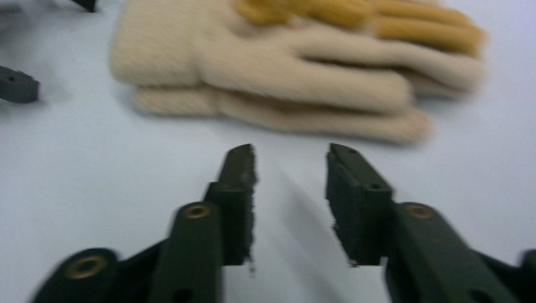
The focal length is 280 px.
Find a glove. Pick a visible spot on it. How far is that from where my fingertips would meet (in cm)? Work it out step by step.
Where the fingertips would meet: pixel (289, 167), depth ≈ 11.2 cm
Glove: pixel (188, 44), depth ≈ 14.2 cm
Forward = object depth - fingertip depth = 14.2 - 11.2 = 3.0 cm
Right of the fingertips ≈ -4.9 cm
Down from the fingertips ≈ -6.2 cm
Total distance = √(forward² + right² + down²) = √(3.0² + (-4.9)² + (-6.2)²) = 8.5 cm
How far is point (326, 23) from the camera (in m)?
0.143
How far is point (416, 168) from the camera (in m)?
0.137
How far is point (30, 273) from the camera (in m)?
0.124
